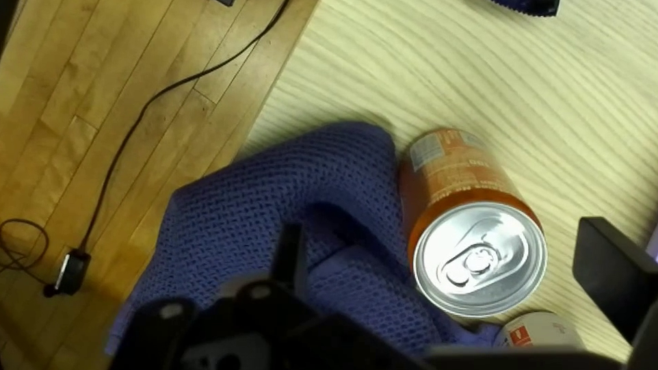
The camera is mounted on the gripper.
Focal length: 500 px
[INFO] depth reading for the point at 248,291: 12 centimetres
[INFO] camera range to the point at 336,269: 28 centimetres
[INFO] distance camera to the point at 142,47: 99 centimetres
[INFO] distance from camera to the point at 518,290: 20 centimetres
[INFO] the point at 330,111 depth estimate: 29 centimetres
